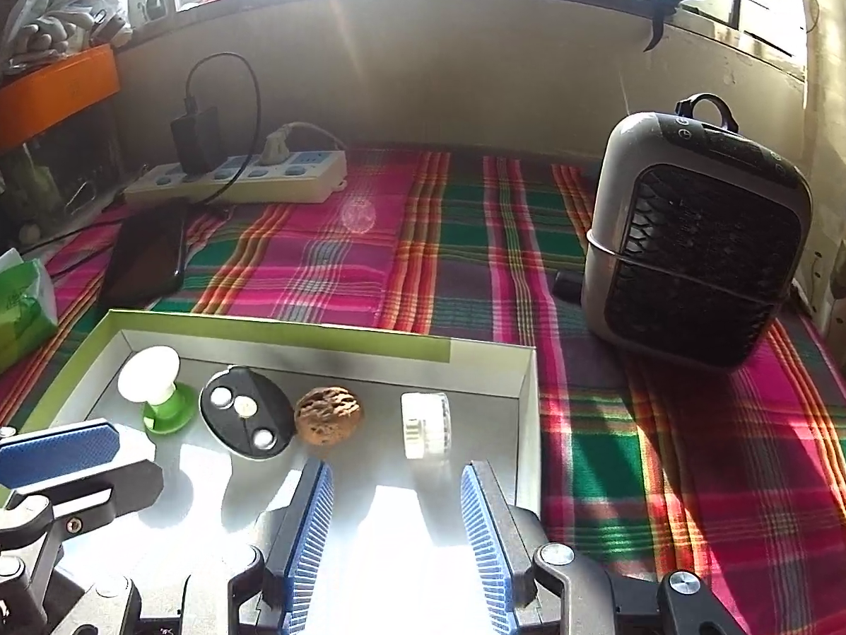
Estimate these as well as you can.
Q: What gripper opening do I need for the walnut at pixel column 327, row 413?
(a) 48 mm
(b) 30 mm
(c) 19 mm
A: (b) 30 mm
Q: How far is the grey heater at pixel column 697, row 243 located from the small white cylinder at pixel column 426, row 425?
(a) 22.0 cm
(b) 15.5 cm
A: (b) 15.5 cm
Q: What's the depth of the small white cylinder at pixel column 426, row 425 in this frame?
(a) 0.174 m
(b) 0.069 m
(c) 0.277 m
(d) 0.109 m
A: (a) 0.174 m
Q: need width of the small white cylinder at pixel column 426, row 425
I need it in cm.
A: 2.0 cm
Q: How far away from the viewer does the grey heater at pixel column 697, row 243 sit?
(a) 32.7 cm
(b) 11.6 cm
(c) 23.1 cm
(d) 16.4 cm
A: (d) 16.4 cm
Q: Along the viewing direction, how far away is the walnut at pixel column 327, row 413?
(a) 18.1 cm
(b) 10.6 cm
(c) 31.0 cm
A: (a) 18.1 cm
